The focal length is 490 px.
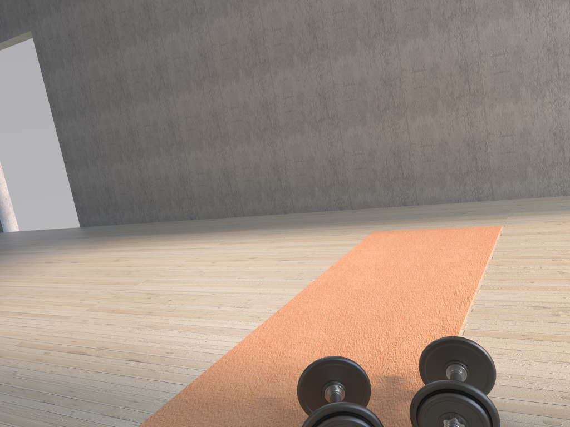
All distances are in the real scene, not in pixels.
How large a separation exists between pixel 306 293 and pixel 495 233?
3.57ft

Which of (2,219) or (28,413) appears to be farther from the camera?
(2,219)

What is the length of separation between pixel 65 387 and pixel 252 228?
2.18 metres

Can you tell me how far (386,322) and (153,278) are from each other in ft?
5.07

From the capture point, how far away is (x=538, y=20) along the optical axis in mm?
2892

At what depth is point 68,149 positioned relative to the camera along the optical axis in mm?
5127

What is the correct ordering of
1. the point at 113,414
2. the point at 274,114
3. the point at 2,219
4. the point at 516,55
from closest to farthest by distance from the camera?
1. the point at 113,414
2. the point at 516,55
3. the point at 274,114
4. the point at 2,219

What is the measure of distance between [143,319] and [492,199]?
234 centimetres

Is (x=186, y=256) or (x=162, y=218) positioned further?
(x=162, y=218)

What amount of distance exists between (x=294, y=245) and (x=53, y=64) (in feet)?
11.5

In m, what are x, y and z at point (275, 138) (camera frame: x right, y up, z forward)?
(-0.08, 0.60, 3.93)

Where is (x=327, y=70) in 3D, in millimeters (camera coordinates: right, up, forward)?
(305, 1037, 3585)

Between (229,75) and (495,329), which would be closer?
(495,329)

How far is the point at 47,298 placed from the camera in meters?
2.76

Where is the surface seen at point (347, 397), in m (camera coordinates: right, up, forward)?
(0.15, -0.44, 1.17)

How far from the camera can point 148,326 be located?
2060 mm

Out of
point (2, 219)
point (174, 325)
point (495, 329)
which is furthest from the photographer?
point (2, 219)

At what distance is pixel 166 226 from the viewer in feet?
14.6

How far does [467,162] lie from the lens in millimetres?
3271

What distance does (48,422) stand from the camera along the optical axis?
1434 mm

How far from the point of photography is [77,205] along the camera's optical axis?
5.28m

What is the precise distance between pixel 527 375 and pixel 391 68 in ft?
8.29

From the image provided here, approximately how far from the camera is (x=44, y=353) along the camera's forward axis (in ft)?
6.44
